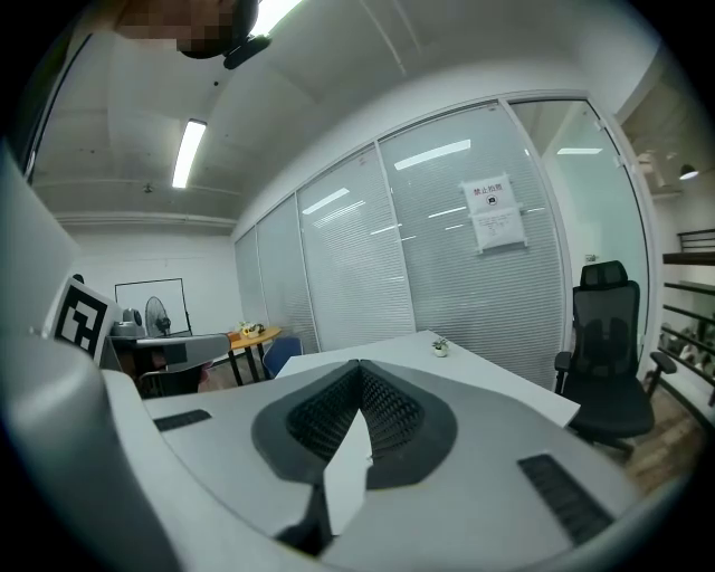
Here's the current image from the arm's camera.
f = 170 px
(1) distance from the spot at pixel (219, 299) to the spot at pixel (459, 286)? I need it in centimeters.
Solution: 423.7 cm
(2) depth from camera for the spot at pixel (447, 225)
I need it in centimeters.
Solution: 111.7 cm
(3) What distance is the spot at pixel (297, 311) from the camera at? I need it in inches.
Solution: 83.0 in
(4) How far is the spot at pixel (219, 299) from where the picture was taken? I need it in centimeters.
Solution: 303.5 cm
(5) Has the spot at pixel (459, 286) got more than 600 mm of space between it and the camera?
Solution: yes
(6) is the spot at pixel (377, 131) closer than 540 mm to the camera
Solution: no
